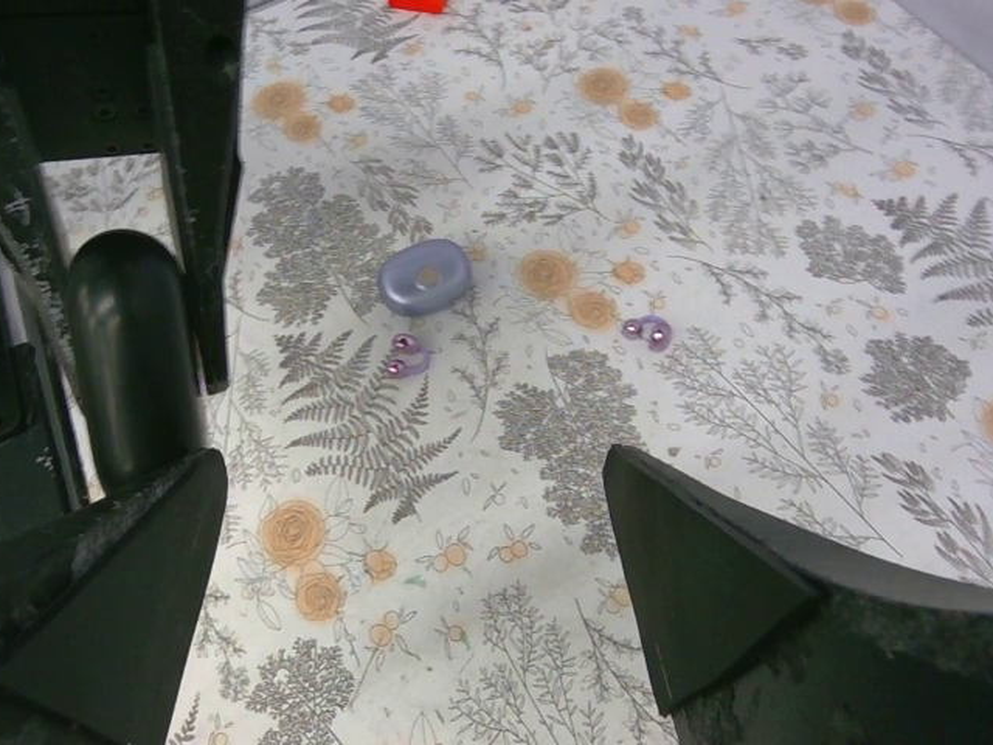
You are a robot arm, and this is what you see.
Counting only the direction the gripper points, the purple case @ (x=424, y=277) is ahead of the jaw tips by 25.0 centimetres.
